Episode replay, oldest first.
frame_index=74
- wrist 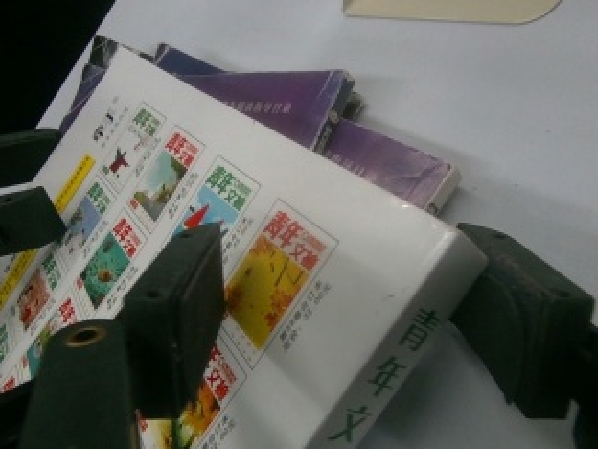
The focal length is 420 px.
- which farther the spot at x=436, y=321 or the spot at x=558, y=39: spot at x=558, y=39
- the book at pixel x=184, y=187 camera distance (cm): 12.5
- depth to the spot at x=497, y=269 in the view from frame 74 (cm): 7.3
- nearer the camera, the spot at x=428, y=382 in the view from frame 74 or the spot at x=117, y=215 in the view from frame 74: spot at x=428, y=382 in the view from frame 74
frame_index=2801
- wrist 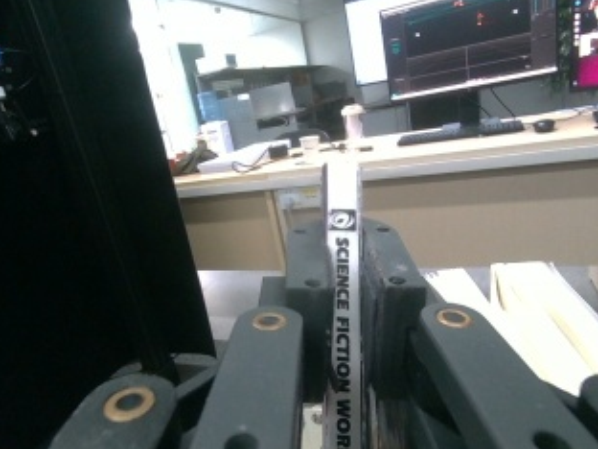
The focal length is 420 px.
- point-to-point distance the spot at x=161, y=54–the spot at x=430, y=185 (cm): 351.1
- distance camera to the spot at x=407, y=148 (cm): 151.0
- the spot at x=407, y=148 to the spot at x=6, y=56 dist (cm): 125.9
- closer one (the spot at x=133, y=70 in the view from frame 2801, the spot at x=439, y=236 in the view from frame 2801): spot at x=133, y=70 in the view from frame 2801
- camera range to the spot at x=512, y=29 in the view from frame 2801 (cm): 152.6
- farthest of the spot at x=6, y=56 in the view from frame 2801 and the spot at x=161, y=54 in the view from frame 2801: spot at x=161, y=54 in the view from frame 2801
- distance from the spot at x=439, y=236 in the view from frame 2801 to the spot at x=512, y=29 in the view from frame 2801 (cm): 82.5
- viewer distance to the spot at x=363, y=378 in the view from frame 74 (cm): 6.9
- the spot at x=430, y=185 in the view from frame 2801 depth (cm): 137.4
